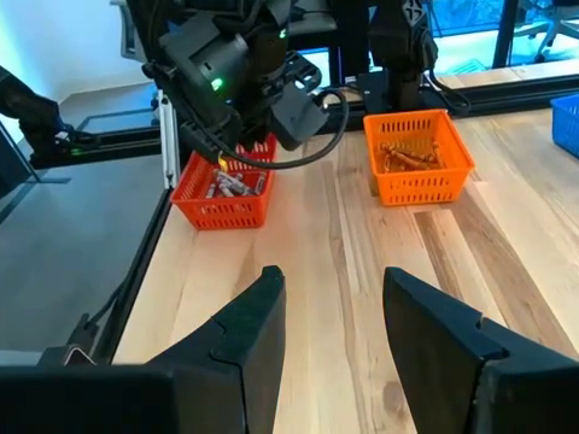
- 2 meters — is point (66, 56) closer than that to the camera?
- No.
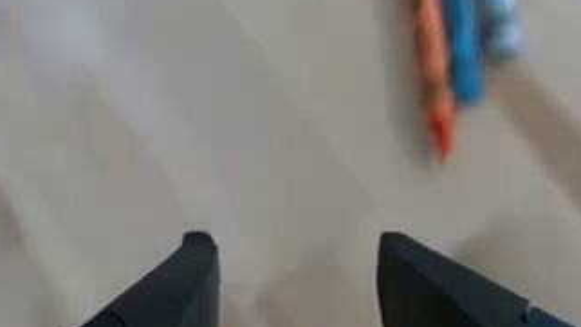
- 0.1 meters — is point (486, 159) closer than that to the camera?
- No.
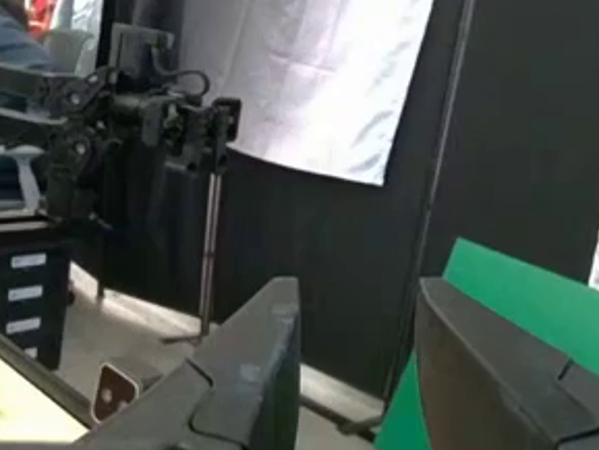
- 1 meter — is point (152, 355) closer than that to the camera?
- No.
